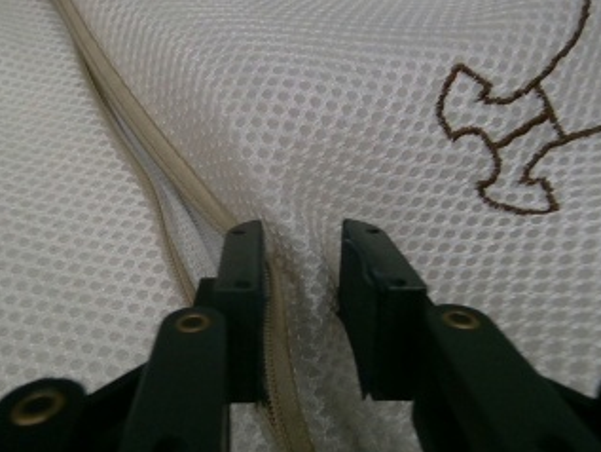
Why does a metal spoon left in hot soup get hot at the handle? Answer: Metal conducts heat well, so heat travels from the soup up through the spoon to the handle.
What distance is the zipper near 124,113 from the camera at? Measure in millimetres. Roughly is fine. Answer: About 136 mm from the camera.
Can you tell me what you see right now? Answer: I see my dark gripper fingers over a pale mesh fabric with a beige zipper running down it and a brown embroidered outline at the upper right.
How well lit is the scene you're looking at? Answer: Rather dim, but clear enough
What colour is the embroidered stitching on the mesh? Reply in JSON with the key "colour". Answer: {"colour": "brown"}
Depth reading at pixel 48,339? Measure in millimetres. Roughly is fine. Answer: Somewhere near 90 mm.
